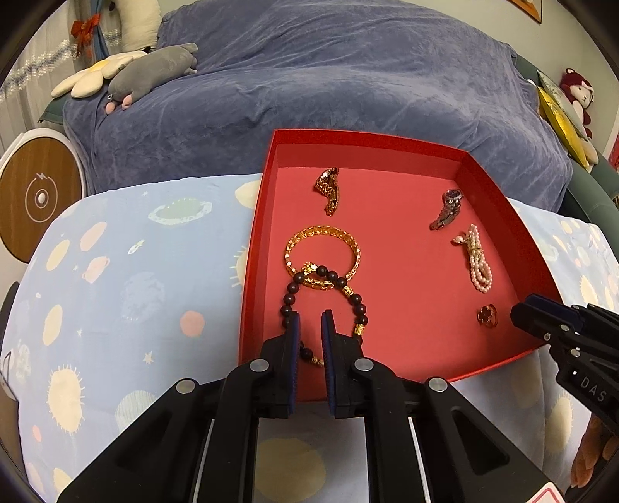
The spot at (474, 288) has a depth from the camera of 17 centimetres.
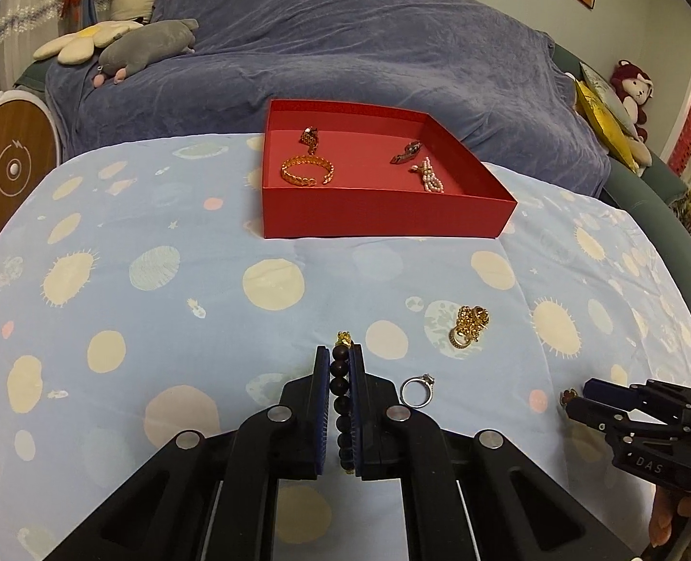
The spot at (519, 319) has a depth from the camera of 23 centimetres.
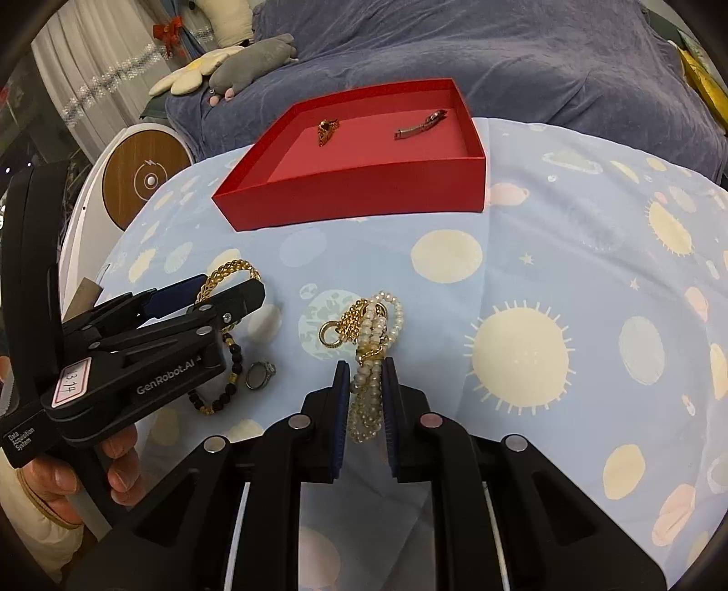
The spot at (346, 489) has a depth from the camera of 12 centimetres.
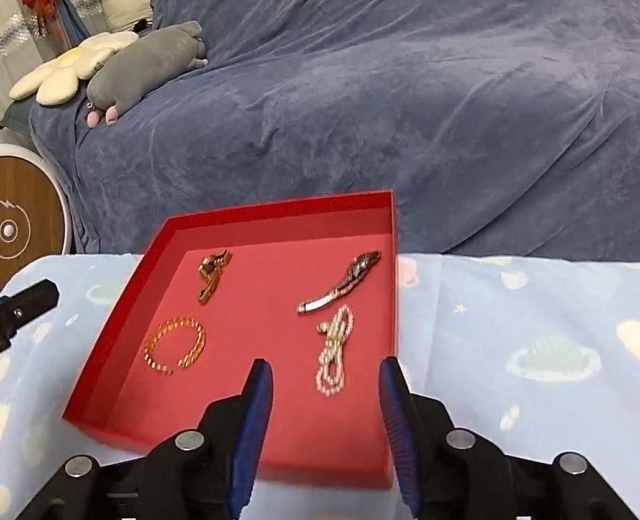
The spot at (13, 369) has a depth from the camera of 34 centimetres.
